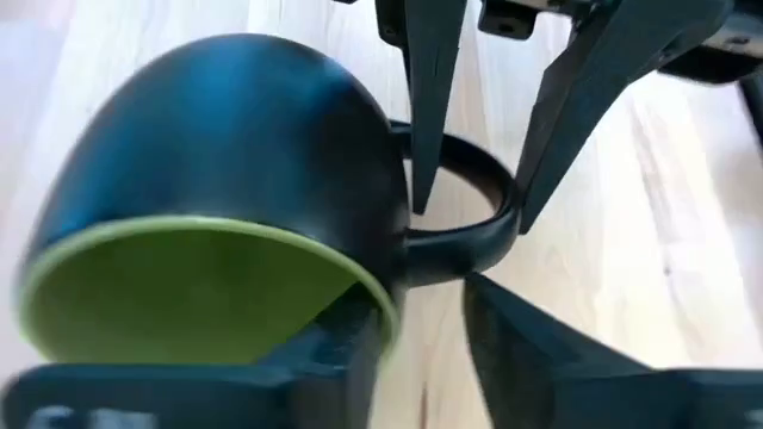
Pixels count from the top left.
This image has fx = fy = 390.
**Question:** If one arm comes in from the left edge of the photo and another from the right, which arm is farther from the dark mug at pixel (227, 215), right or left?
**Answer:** Right

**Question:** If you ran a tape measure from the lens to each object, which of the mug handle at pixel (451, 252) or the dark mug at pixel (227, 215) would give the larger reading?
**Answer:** The mug handle

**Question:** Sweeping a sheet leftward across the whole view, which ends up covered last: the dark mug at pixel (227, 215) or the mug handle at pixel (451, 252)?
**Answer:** The dark mug

